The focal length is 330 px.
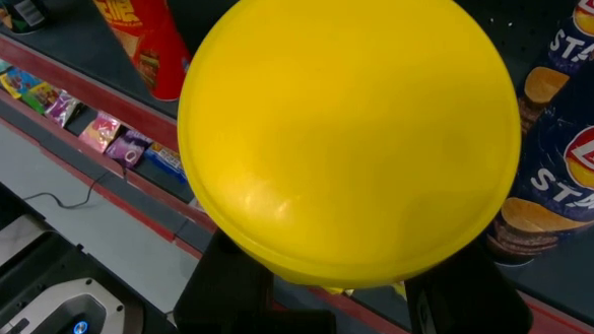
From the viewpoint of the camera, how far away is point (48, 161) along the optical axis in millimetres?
1511

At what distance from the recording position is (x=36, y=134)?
5.069 ft

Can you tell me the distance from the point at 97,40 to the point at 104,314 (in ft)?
1.293

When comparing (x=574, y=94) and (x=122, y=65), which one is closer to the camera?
(x=574, y=94)

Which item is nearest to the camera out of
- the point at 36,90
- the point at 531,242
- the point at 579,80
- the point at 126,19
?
the point at 579,80

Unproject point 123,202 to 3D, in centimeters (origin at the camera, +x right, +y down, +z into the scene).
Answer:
(-67.4, 13.8, 130.7)

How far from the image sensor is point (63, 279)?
44.8 centimetres

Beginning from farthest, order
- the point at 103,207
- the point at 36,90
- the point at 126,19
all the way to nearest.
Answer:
1. the point at 103,207
2. the point at 36,90
3. the point at 126,19

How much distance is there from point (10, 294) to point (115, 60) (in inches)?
13.16

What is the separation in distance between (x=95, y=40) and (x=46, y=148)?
4.208 ft

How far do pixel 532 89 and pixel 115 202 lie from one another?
143.0cm

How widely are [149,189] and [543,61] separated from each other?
85.5cm

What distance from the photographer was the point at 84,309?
0.445 m

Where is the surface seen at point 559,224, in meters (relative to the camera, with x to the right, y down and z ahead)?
(0.167, 0.037, 0.209)

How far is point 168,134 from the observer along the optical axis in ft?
1.372

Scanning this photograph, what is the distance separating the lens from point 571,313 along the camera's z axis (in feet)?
0.844

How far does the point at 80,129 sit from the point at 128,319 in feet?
2.420

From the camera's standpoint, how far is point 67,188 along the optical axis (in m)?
1.437

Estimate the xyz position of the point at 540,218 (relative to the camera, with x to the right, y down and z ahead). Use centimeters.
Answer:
(15.7, 3.3, 21.2)

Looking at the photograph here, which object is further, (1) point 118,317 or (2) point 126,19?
(1) point 118,317

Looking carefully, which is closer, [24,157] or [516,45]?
[516,45]

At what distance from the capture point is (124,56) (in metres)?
0.485

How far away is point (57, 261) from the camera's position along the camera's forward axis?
1.514ft
